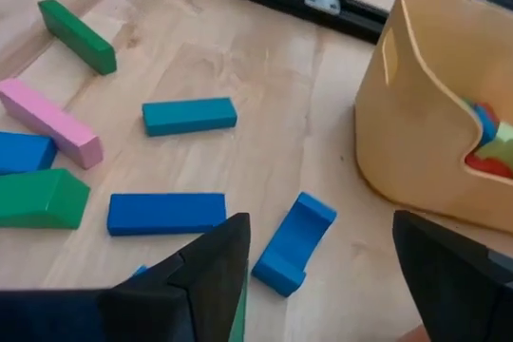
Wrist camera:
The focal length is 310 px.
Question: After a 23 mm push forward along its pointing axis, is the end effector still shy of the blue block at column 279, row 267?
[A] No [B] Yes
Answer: B

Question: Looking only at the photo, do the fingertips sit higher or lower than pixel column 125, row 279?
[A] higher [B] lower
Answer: A

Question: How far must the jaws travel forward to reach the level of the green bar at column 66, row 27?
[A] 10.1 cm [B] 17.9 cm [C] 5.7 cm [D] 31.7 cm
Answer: B

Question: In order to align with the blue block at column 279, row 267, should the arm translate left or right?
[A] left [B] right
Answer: A

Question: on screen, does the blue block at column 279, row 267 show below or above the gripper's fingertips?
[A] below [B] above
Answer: A

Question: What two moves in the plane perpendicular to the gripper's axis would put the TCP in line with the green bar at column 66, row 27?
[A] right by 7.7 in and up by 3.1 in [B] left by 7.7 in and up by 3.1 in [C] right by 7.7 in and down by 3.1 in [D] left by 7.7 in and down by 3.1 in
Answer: B

